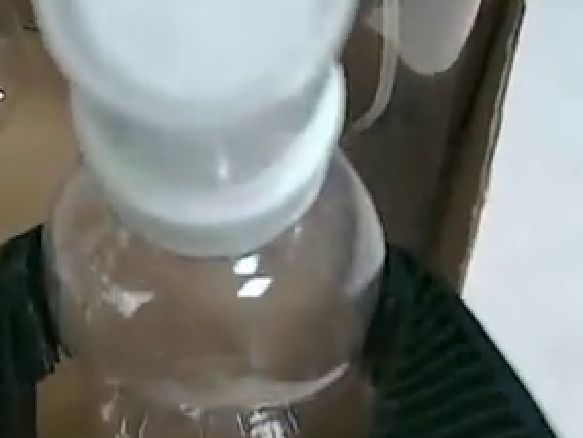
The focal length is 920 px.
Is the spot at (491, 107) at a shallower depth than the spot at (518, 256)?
yep
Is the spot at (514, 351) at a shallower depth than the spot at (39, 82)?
yep
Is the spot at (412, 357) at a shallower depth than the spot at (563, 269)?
yep
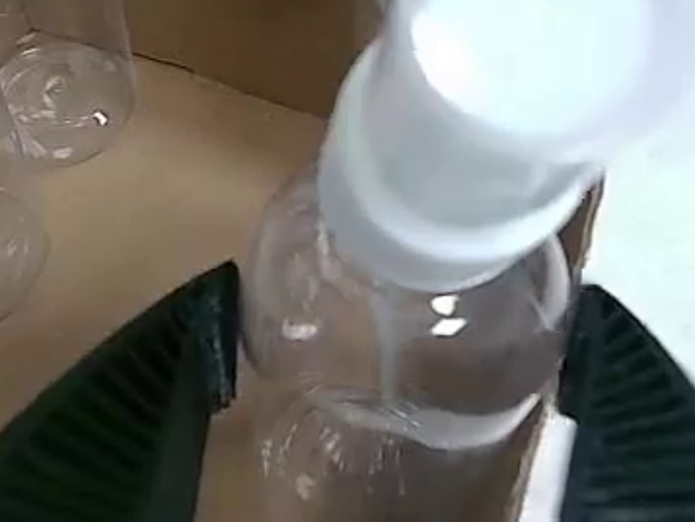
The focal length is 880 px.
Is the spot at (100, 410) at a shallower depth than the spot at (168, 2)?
yep
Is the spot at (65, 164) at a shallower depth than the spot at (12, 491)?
nope
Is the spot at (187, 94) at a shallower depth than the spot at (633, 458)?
nope
